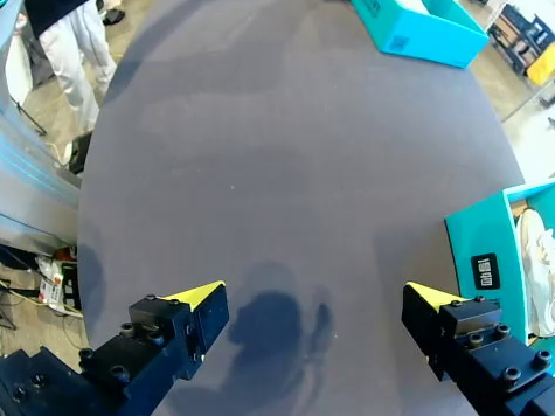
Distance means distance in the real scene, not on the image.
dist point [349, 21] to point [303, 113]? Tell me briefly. I'd say 37.1 centimetres.
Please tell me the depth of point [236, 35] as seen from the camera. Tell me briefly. About 46.2 centimetres.
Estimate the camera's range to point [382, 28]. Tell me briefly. It's 41.7 centimetres away.
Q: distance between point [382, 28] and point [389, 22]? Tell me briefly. Looks like 3.3 centimetres.
